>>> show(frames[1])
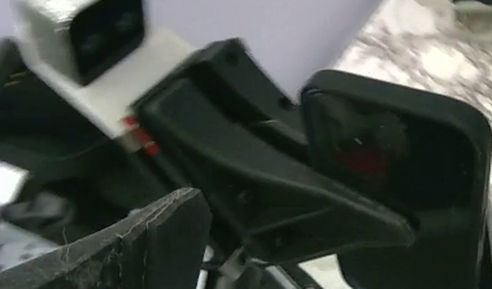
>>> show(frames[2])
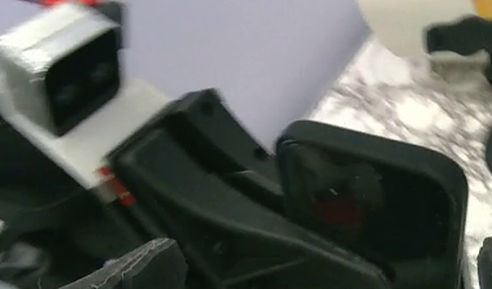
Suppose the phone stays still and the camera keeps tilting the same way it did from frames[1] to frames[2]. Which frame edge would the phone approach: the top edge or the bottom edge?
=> the bottom edge
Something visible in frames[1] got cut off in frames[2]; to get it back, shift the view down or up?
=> down
